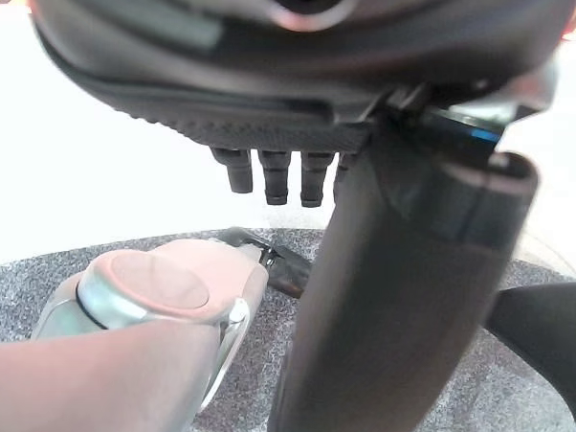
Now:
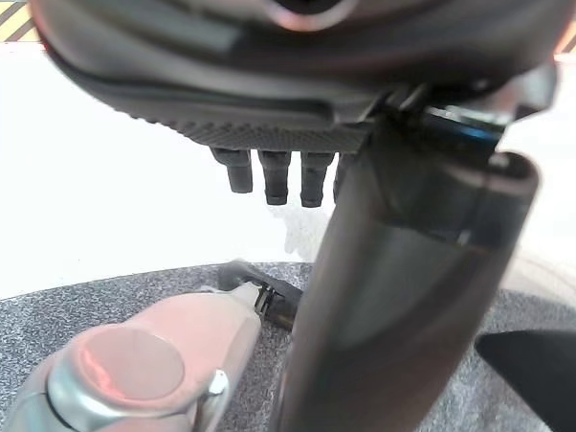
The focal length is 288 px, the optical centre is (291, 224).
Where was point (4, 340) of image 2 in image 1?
out of view
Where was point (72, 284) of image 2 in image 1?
[68, 249]
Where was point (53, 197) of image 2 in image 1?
[47, 161]
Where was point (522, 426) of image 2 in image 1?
[512, 385]
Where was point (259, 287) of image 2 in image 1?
[261, 249]
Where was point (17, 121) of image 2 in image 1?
[9, 83]
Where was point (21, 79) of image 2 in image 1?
[14, 41]
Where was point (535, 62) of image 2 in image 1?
on the gripper
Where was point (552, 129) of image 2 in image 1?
hidden
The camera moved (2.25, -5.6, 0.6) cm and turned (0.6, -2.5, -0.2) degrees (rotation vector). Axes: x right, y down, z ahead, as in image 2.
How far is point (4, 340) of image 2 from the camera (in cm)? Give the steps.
In image 1: out of view, so can't triangulate
Estimated depth ≈ 46.8 cm
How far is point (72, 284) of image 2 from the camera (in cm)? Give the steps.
In image 1: (68, 249)
Lens distortion: small
Corrected for the turn = (68, 249) rotated by (-0.6, 2.5, 0.2) degrees = (87, 250)
Parallax in y = 250 − 284 = -34 px
Pixels from centre = 250 − 224 = 26 px
Depth = (focal length × move down − pixels from centre × move ahead) / parallax = (288 × (-5.6) − 26 × 0.6) / (-34) = (-1612.8 − 15.6) / (-34) = -1628.4 / (-34) = 47.9 cm
